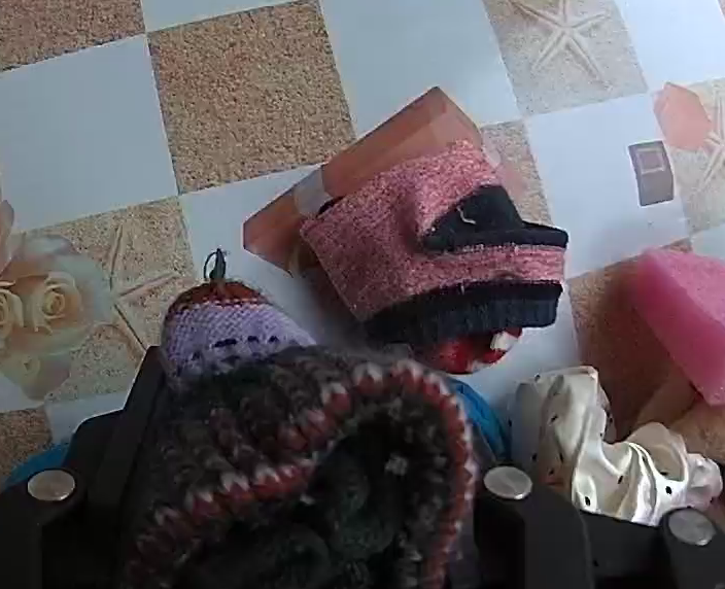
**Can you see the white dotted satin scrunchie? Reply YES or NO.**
YES

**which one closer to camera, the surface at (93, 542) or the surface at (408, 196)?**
The surface at (93, 542)

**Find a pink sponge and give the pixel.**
(720, 323)

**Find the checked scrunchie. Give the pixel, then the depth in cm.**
No checked scrunchie in this image

